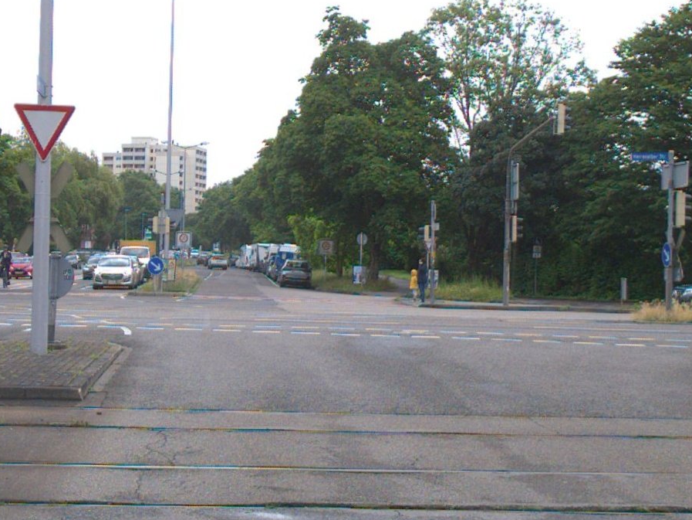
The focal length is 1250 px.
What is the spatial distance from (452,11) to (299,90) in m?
9.26

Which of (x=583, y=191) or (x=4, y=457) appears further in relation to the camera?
(x=583, y=191)

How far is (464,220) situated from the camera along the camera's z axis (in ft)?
234

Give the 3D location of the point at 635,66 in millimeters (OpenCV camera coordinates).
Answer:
(12890, -8293, 57339)

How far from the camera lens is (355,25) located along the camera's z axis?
221ft

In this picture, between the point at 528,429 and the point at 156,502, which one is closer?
the point at 156,502

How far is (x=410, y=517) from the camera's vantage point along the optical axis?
7.69 m

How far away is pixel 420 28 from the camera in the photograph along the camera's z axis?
232 feet

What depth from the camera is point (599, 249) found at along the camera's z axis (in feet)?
213

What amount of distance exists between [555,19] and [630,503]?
2526 inches

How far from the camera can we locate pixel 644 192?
55034mm

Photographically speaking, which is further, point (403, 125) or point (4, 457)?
point (403, 125)

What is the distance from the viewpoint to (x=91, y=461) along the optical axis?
9.35m

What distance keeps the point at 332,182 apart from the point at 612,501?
61.9 m

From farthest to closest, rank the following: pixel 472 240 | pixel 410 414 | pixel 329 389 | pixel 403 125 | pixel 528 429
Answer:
1. pixel 472 240
2. pixel 403 125
3. pixel 329 389
4. pixel 410 414
5. pixel 528 429

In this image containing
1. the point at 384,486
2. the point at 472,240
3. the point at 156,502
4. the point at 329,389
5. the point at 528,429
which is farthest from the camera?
the point at 472,240

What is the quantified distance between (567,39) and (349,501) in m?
63.1

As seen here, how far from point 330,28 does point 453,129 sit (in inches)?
346

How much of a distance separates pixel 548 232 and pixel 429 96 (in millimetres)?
9972

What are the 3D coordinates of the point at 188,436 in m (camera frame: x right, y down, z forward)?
(-1.37, 1.47, 10.84)

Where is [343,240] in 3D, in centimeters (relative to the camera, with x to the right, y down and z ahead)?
(-16, -115, 8003)

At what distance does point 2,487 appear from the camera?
8175mm

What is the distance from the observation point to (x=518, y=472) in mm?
9723
